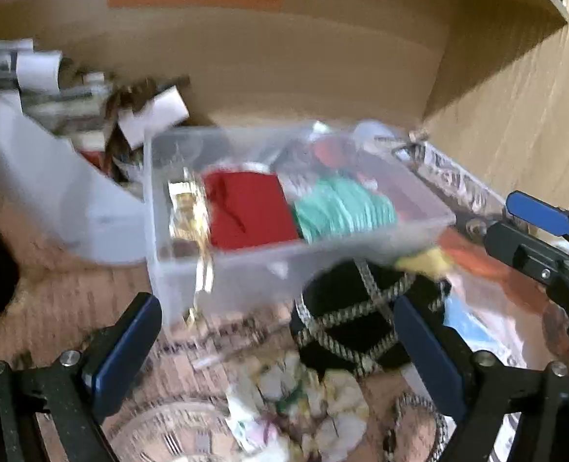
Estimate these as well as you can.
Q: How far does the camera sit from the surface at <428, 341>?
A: It's 8.2cm away.
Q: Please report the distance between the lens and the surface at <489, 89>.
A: Maybe 35.0cm.
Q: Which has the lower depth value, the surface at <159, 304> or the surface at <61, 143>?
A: The surface at <159, 304> is closer to the camera.
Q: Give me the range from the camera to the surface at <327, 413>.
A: The depth is 15.7cm.
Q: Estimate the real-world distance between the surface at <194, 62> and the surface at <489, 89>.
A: My estimate is 43.6cm.
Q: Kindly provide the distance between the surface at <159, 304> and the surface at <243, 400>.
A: My estimate is 9.0cm.
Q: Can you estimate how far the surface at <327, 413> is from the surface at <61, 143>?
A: Straight line: 28.8cm.
